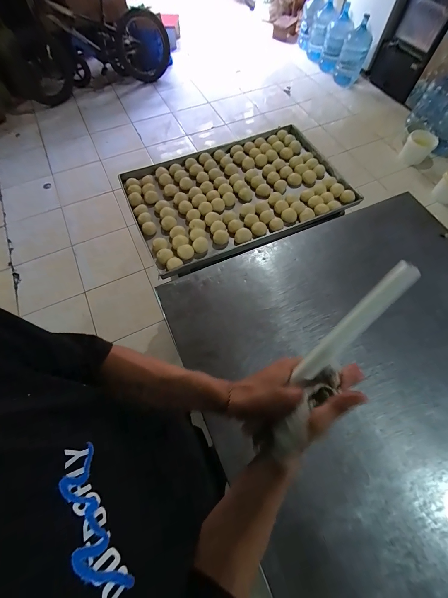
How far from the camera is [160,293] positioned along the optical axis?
666mm

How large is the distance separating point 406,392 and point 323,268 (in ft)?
1.159

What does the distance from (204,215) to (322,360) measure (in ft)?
2.022

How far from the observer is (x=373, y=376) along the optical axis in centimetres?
59.2

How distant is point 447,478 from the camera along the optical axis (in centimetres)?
50.6

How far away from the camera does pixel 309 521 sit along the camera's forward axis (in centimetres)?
47.5

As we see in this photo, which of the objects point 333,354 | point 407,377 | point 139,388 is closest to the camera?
point 333,354

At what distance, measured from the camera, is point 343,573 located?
1.432 ft

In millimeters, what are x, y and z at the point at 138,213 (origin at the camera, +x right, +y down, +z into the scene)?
(-272, -272, 788)

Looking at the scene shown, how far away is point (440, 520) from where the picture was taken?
1.572 ft

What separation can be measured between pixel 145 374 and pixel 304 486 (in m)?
0.418

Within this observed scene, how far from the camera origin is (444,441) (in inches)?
21.05

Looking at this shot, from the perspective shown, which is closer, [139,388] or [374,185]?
[139,388]

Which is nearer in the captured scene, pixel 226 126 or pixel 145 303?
pixel 145 303

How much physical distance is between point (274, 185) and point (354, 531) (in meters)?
0.915

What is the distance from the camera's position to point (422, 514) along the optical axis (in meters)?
0.480

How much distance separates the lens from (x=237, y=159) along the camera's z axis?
0.904 meters

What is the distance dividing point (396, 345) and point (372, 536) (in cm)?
39.0

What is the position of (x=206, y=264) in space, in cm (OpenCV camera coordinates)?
(-5.1, -9.9, 71.8)

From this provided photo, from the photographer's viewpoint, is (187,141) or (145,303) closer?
(145,303)

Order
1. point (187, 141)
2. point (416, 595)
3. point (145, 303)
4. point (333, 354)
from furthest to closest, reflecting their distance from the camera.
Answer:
1. point (187, 141)
2. point (145, 303)
3. point (416, 595)
4. point (333, 354)

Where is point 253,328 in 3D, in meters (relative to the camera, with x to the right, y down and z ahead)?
(0.075, 0.074, 0.632)
